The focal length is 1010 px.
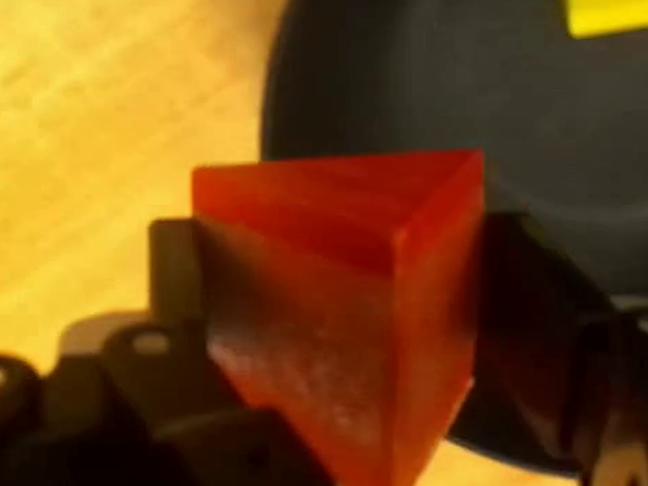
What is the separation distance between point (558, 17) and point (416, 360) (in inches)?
5.62

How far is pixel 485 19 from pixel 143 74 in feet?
0.30

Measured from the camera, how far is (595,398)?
126 mm

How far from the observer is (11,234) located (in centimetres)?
29.6

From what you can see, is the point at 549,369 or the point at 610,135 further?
the point at 610,135

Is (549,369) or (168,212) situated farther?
(168,212)

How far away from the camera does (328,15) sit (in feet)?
0.74

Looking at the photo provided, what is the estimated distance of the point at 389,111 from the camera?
267 mm

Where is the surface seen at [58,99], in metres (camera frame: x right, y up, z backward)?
(-0.074, 0.040, -0.277)

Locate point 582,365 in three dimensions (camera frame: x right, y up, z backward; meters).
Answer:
(0.032, -0.015, -0.129)

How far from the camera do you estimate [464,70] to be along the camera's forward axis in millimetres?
266

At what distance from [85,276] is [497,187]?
123 mm

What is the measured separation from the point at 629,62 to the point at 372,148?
0.07 meters

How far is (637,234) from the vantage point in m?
0.28

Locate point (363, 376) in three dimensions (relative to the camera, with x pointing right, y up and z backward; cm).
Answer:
(0.5, -1.9, -14.2)

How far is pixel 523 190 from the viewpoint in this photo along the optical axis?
279 millimetres

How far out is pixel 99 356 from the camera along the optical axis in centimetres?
11.8

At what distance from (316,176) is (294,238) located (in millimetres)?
12

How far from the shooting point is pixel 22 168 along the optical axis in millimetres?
286

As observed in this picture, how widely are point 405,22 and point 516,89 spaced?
0.112 ft
